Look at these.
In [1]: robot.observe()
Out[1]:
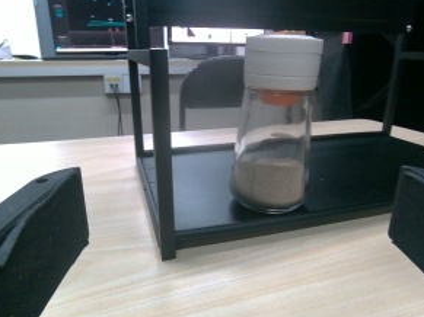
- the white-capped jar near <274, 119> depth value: 0.304 metres
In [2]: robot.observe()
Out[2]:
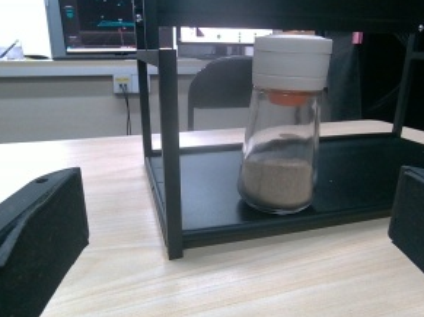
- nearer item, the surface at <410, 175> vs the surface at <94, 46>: The surface at <410, 175>
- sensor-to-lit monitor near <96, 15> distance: 1.728 metres
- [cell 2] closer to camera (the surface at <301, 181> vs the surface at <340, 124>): The surface at <301, 181>
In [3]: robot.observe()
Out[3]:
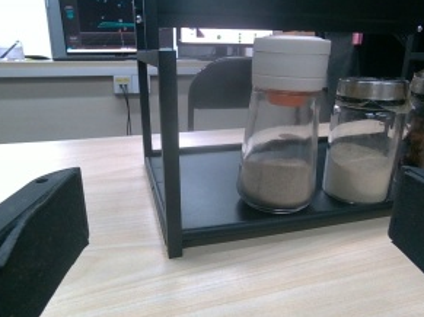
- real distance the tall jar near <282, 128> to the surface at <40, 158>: 0.420 metres
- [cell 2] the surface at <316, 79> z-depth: 0.289 metres
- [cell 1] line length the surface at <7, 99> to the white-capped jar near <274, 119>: 1.506 metres
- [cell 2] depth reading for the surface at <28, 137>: 1.500 metres
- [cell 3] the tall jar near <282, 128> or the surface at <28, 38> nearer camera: The tall jar near <282, 128>
